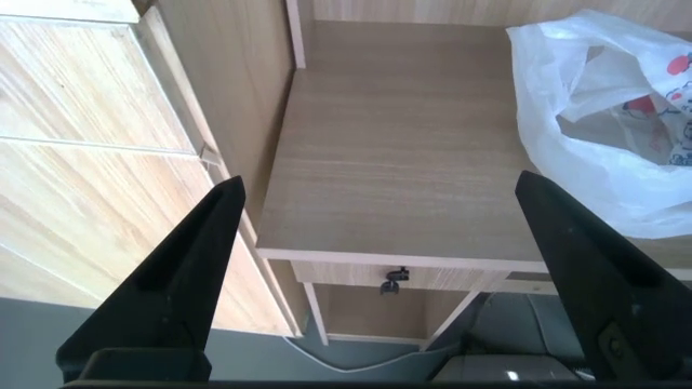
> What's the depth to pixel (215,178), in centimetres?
37.4 cm
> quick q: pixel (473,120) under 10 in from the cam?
no
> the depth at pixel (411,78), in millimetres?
567 mm
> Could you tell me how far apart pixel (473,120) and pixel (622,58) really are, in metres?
0.198 m
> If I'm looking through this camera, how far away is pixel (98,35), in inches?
9.3 in
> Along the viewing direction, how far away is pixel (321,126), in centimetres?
50.5 cm
